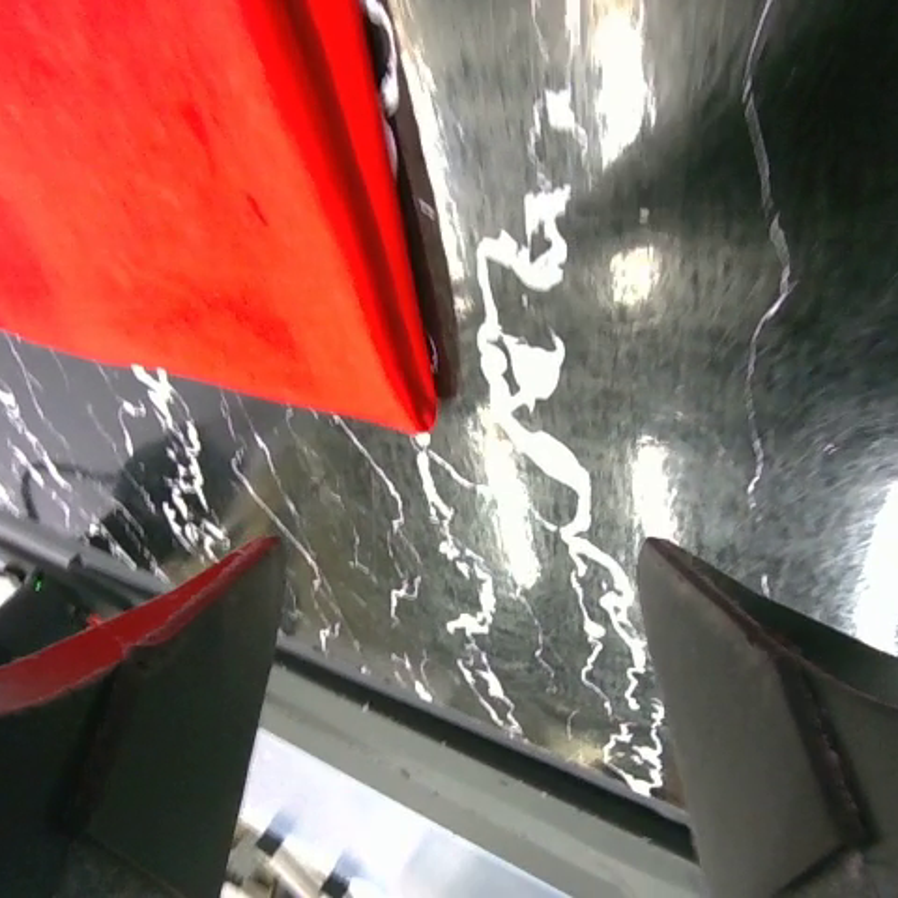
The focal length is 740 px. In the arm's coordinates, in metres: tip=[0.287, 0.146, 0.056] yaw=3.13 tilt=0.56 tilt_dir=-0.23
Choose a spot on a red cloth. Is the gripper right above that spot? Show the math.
Red cloth: at (126, 182)
Where the gripper would land: (563, 419)
Offset right in the picture: about -0.119 m
Offset up in the picture: about 0.041 m
Picture right, in the arm's axes = (cos(yaw), sin(yaw)) = (cos(3.13), sin(3.13)) = (-1.000, 0.012)
Picture up, in the arm's axes = (-sin(yaw), cos(yaw)) = (-0.012, -1.000)
Move = offset right * picture right + offset up * picture up = -0.119 * (-1.000, 0.012) + 0.041 * (-0.012, -1.000) = (0.119, -0.042) m
Target = tip + move = (0.287, 0.146) + (0.119, -0.042) = (0.406, 0.104) m
Distance to move = sqrt(0.119^2 + (-0.042)^2) = 0.126 m
Lined up (within 0.02 m)? 0.126 >= 0.02, so no
